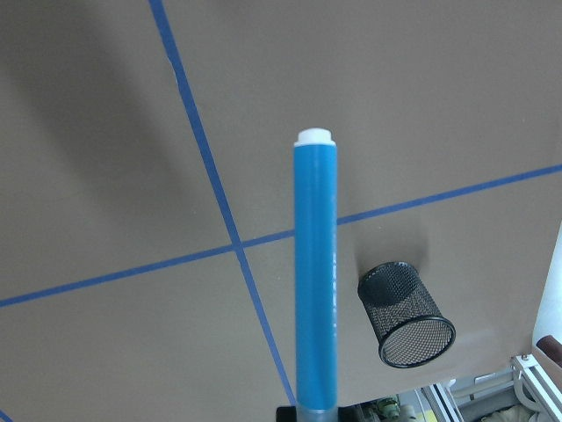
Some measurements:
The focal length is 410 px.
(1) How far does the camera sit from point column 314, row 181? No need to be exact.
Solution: Approximately 13 cm.
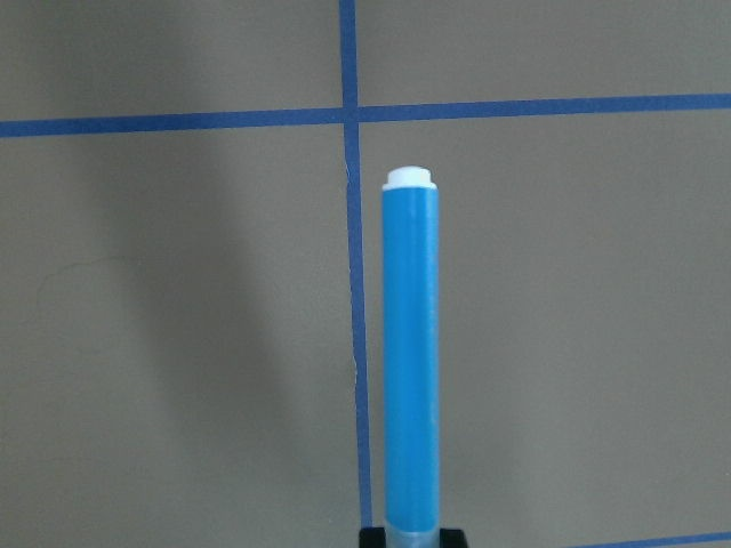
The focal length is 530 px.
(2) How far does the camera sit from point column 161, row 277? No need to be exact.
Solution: Approximately 38 cm.
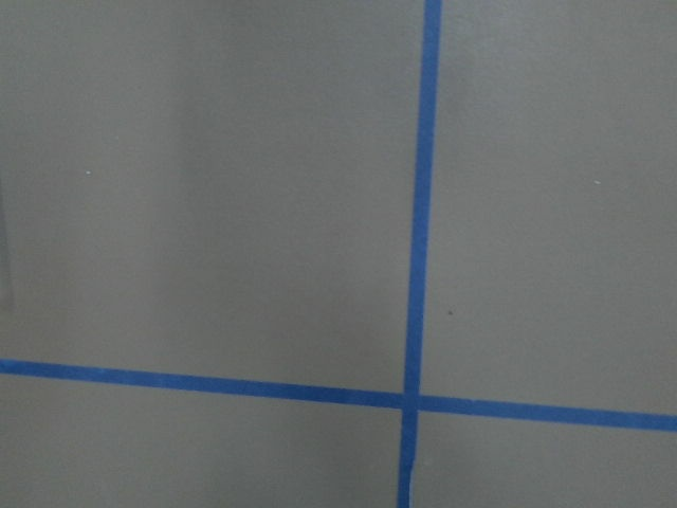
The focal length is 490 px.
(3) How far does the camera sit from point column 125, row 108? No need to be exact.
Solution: Approximately 31 cm.
